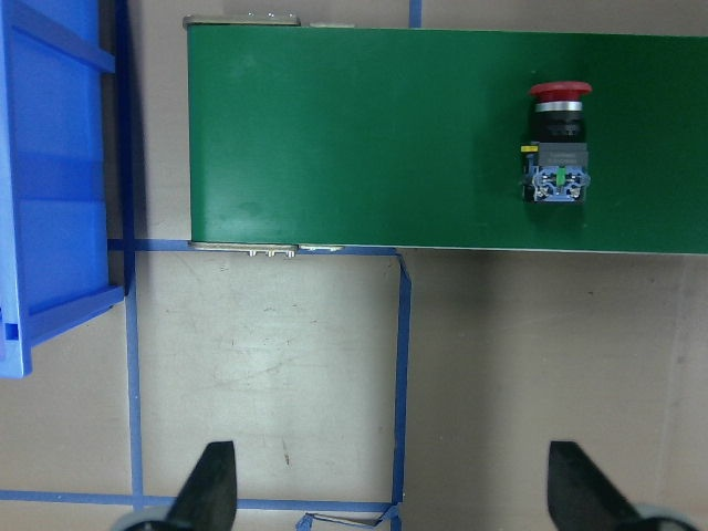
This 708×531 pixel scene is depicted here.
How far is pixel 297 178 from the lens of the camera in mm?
369

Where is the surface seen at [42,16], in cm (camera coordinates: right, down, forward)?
(-20.1, -16.1, 32.6)

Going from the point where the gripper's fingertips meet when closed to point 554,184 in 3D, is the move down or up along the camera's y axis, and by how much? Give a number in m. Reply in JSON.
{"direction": "up", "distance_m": 0.113}

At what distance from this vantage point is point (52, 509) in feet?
1.576

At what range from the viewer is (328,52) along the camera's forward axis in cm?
35.6

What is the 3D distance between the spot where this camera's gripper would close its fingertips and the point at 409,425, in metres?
0.318

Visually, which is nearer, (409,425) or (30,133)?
(30,133)

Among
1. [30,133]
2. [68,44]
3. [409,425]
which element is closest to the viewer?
[30,133]

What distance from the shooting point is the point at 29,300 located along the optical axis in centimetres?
33.2

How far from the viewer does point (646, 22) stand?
1.362 feet

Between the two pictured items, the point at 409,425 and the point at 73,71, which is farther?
the point at 409,425

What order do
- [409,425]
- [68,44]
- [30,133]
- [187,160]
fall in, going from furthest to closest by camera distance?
[409,425] > [187,160] > [68,44] > [30,133]

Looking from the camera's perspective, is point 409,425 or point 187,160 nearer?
point 187,160

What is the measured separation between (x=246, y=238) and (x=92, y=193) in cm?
14.4

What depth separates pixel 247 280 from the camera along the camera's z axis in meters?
0.449

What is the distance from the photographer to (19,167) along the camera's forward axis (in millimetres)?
317

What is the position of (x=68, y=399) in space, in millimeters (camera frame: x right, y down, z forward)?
(-263, 120, 465)

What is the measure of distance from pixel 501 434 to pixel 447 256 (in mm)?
171

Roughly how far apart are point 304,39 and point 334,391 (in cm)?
29.0

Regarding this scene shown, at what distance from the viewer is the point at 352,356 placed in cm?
45.7

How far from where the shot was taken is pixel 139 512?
0.480 meters

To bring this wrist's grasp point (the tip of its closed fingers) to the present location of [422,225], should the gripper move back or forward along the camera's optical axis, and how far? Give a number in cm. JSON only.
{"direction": "forward", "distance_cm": 21.0}

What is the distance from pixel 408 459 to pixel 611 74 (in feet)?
1.164

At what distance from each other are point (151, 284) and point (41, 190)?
130 millimetres

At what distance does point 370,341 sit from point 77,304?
234mm

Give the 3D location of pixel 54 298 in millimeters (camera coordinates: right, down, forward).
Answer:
(-215, 22, 364)

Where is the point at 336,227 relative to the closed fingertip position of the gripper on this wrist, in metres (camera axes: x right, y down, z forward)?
(-0.027, -0.087, 0.211)
